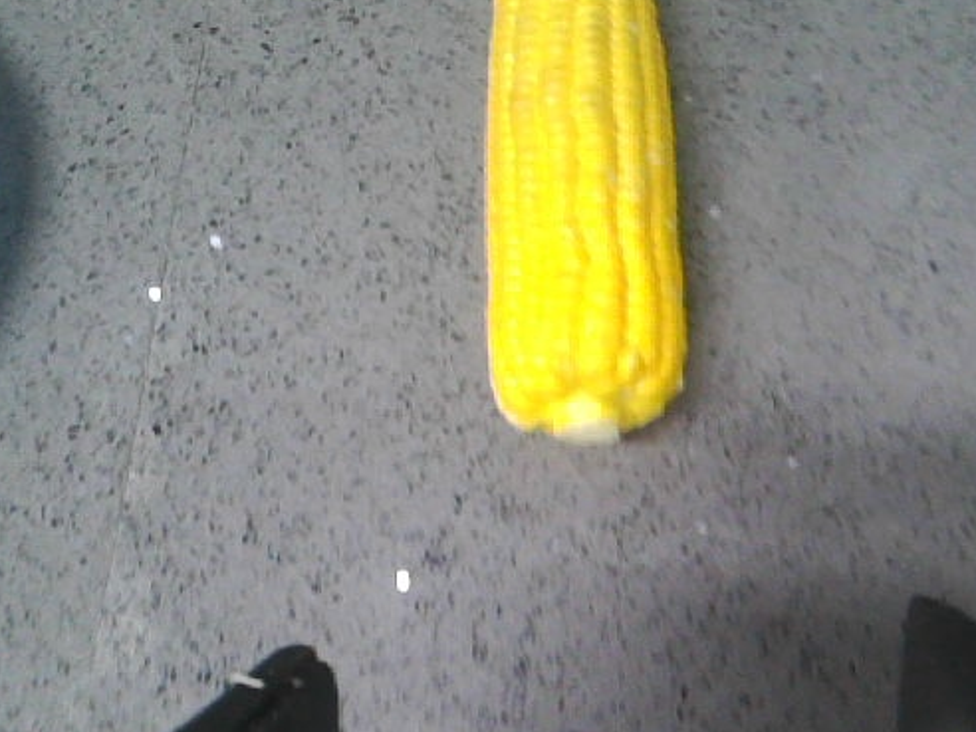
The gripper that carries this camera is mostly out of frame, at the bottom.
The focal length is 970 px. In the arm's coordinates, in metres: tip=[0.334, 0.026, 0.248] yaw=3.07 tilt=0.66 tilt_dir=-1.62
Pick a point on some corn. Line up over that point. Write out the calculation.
Corn: at (588, 328)
Going straight down, the gripper lands at: (643, 729)
Error right in the image ≈ -0.009 m
Error up in the image ≈ 0.088 m
Image right, in the arm's axes = (cos(yaw), sin(yaw)) = (cos(3.07), sin(3.07)) = (-0.997, 0.072)
Image up, in the arm's axes = (-sin(yaw), cos(yaw)) = (-0.072, -0.997)
Move = error right × image right + error up × image up = -0.009 × (-0.997, 0.072) + 0.088 × (-0.072, -0.997) = (0.003, -0.088) m
New position = tip + move = (0.334, 0.026) + (0.003, -0.088) = (0.337, -0.062) m
Length of the move = √(0.003² + (-0.088)²) = 0.088 m
Lined up to begin with (within 0.02 m)? 0.088 ≥ 0.02, so no
